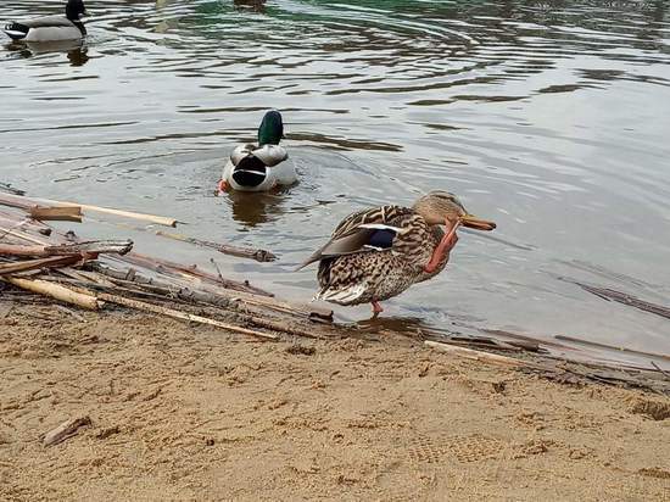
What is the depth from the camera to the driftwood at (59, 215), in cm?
676.2
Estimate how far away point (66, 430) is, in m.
3.73
